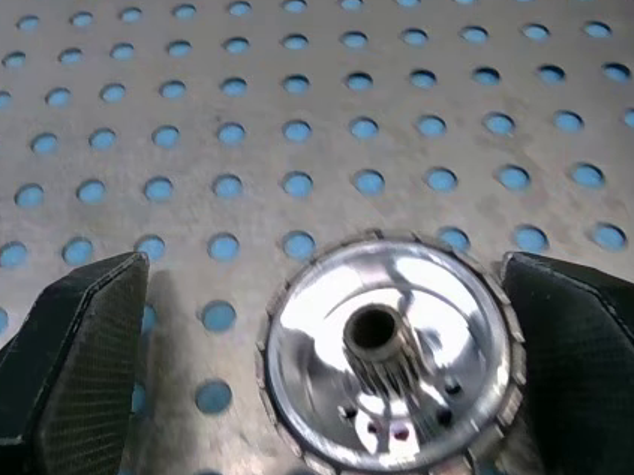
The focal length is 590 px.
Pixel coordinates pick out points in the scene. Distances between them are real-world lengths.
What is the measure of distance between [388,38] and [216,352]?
9.0 centimetres

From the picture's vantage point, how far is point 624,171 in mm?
127

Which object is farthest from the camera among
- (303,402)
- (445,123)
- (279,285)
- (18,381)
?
(445,123)

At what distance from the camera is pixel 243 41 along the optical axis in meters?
0.15

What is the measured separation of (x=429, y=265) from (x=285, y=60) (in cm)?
7.4

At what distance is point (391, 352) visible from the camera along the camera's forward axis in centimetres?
8.8

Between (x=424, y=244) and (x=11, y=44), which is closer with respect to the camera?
(x=424, y=244)

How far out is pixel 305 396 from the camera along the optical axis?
8.9 centimetres

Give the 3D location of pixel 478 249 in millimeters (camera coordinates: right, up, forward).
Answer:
(31, -2, 117)

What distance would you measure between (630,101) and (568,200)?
3.3 centimetres

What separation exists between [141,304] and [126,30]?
9.1 cm

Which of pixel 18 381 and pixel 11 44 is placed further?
pixel 11 44

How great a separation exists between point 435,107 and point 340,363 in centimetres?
7.0

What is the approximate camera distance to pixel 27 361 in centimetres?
6.4

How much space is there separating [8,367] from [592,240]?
10.4 cm

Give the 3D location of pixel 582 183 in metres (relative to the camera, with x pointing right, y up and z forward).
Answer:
(0.054, 0.011, 0.125)

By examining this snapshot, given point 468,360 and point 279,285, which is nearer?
point 468,360

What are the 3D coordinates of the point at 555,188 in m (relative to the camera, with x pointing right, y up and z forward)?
(0.048, 0.010, 0.124)

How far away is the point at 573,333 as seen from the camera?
0.09m

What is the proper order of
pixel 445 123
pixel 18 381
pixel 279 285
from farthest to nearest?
pixel 445 123 → pixel 279 285 → pixel 18 381

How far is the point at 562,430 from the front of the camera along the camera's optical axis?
87 mm

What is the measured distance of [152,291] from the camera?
11.2cm

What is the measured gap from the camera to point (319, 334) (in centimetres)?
9.5
